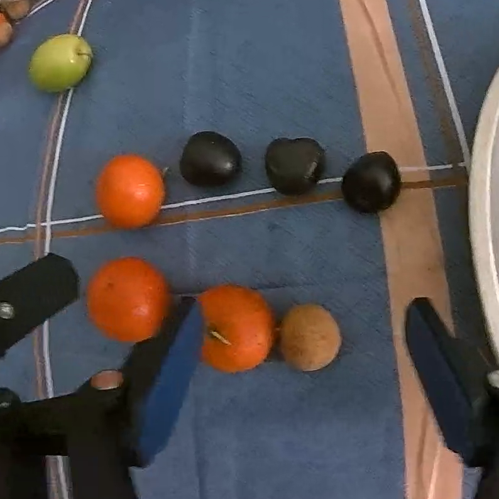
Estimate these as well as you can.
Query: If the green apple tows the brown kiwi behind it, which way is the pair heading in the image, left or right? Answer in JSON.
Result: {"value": "left"}
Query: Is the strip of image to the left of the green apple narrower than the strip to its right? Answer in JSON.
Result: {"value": "yes"}
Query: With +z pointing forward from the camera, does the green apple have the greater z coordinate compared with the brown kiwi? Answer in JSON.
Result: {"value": "yes"}
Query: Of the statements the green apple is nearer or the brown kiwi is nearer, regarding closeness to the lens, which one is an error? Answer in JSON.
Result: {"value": "the green apple is nearer"}
